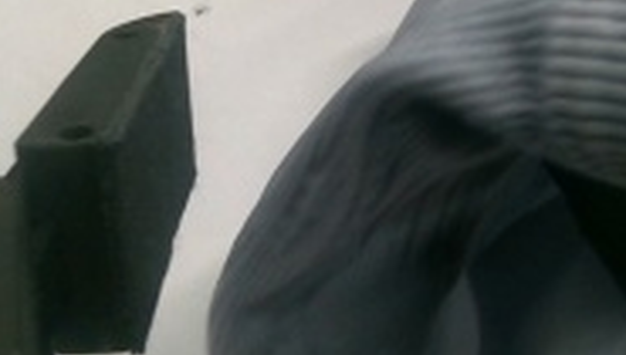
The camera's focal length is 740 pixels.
> Camera-to-surface at <28, 167> range? A rough figure will do.
8 cm.
> Please report the distance between the lens and the surface at <62, 72>. A rough figure will do.
27 cm.
> i need the depth for the surface at <306, 38>
A rough figure will do.
29 cm.
> Identify whichever of the surface at <404, 322> and the surface at <225, 42> lies farther from the camera.
The surface at <225, 42>.
> camera to the surface at <258, 103> distance pls
A rough figure will do.
26 cm.
> camera to the surface at <241, 52> distance pls
A rough figure will do.
28 cm.
